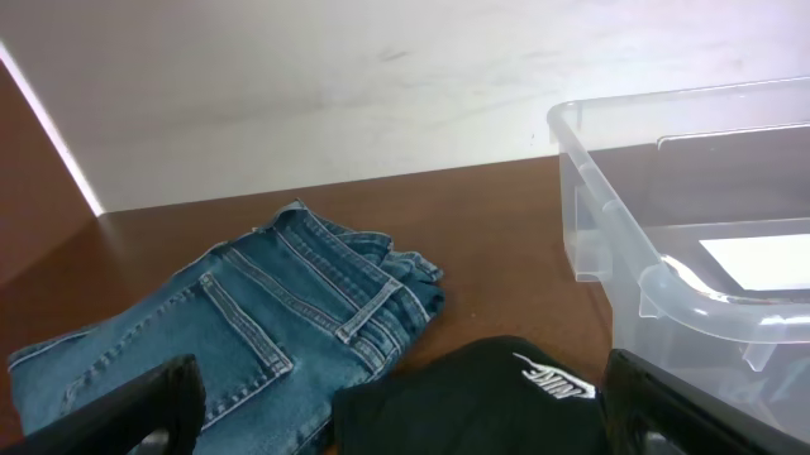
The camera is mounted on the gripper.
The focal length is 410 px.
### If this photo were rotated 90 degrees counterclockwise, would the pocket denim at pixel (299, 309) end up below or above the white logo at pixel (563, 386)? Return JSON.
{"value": "below"}

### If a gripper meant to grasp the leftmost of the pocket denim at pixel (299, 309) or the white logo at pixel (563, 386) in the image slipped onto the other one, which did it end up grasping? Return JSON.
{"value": "the white logo"}

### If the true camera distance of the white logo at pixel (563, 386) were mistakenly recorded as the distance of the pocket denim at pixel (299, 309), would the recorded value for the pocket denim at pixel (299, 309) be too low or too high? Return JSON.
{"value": "too low"}

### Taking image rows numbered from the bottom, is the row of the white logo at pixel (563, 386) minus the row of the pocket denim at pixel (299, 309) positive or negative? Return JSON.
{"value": "negative"}

